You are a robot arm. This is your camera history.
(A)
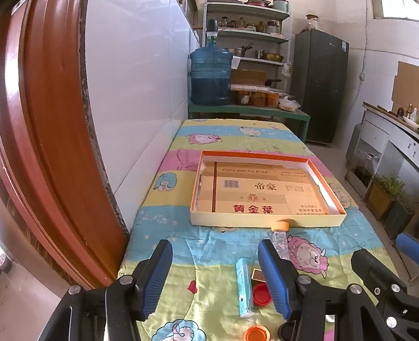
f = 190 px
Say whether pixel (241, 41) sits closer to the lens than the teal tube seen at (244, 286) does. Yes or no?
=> No
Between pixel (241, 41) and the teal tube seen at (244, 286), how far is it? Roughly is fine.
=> Around 2.55 m
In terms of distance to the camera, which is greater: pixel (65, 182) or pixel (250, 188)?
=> Pixel (250, 188)
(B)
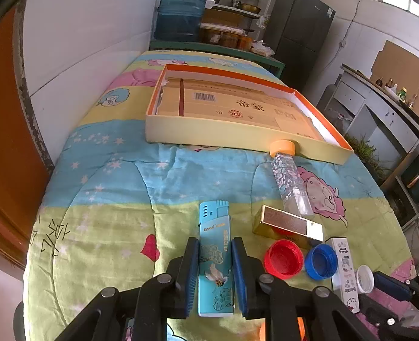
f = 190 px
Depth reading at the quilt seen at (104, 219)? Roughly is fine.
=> Around 0.12 m
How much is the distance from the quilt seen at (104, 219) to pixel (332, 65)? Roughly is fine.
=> Around 2.54 m
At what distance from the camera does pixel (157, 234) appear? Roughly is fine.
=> Around 0.12 m
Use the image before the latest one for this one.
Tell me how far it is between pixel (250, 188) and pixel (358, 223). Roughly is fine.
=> Around 0.27 m
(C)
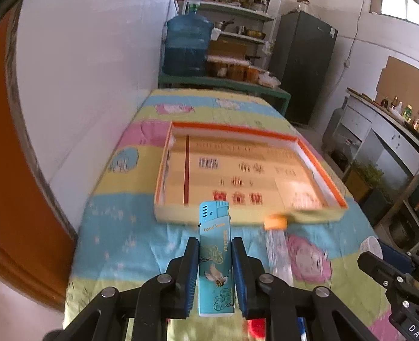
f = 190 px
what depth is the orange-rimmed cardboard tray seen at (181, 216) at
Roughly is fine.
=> Around 0.21 m
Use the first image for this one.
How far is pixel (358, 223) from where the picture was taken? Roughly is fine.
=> Around 0.30 m
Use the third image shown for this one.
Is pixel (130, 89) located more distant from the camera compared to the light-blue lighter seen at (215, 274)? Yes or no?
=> Yes
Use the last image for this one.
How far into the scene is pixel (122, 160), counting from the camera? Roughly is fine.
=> Around 0.30 m
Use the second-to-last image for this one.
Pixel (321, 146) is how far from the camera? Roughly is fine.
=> Around 0.22 m
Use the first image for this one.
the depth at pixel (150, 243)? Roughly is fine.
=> Around 0.27 m
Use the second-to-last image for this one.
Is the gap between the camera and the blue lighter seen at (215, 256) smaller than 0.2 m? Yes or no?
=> Yes
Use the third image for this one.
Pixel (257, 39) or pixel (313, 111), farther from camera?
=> Pixel (313, 111)
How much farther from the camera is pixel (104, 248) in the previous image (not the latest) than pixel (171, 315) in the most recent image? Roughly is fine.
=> 0.04 m
